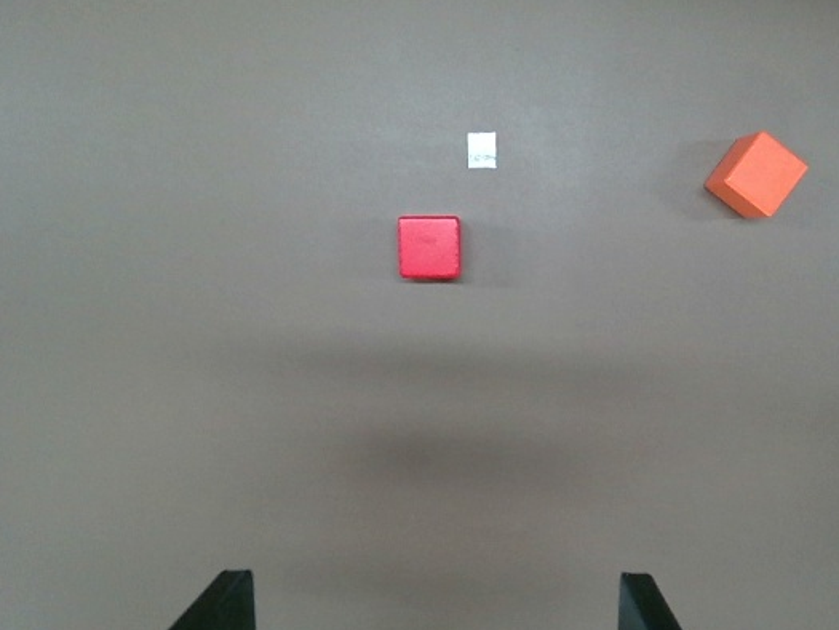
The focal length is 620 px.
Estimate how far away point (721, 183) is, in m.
0.51
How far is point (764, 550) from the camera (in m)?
0.61
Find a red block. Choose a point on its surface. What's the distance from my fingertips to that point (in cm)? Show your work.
Where the fingertips would meet: at (439, 586), depth ≈ 16.4 cm
Red block: at (429, 237), depth ≈ 50.4 cm
Ahead = object depth - fingertip depth = 50.4 - 16.4 = 34.0 cm
Right of the fingertips ≈ -2.9 cm
Down from the fingertips ≈ -15.5 cm
Total distance = √(ahead² + right² + down²) = √(34.0² + (-2.9)² + (-15.5)²) = 37.5 cm
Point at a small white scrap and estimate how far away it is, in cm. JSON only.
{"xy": [481, 144], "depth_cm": 53.3}
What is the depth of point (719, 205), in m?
0.54
